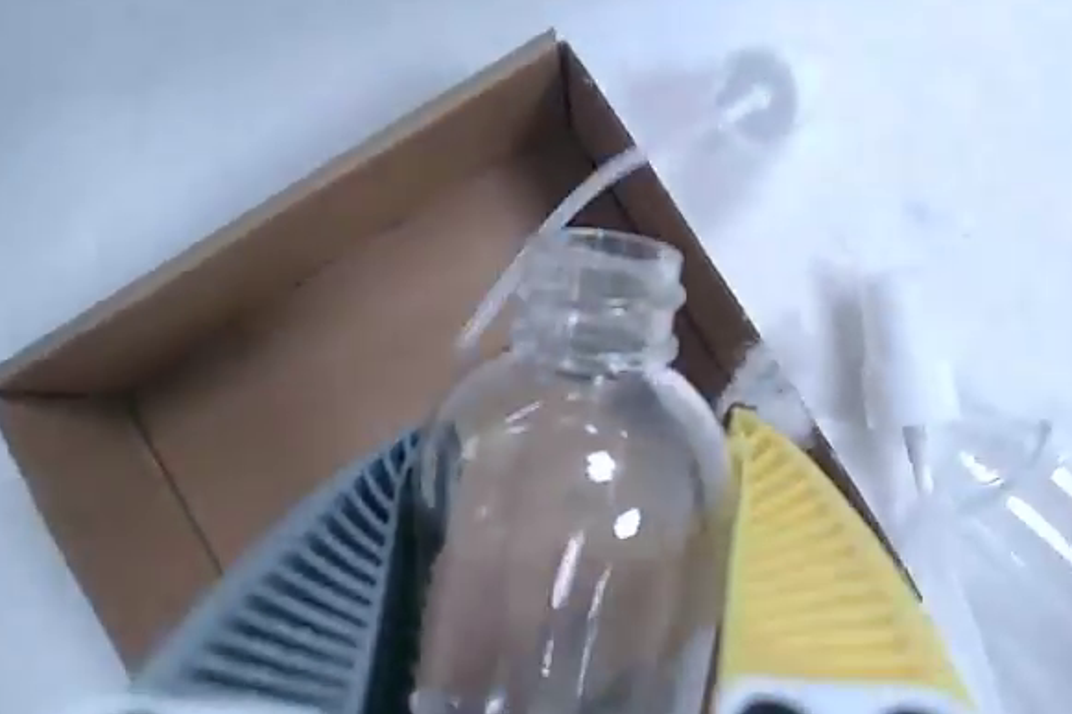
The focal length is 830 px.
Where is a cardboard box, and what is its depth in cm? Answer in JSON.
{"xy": [166, 421], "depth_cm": 24.3}
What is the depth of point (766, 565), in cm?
9.6
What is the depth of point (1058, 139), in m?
0.243
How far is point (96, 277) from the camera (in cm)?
25.1
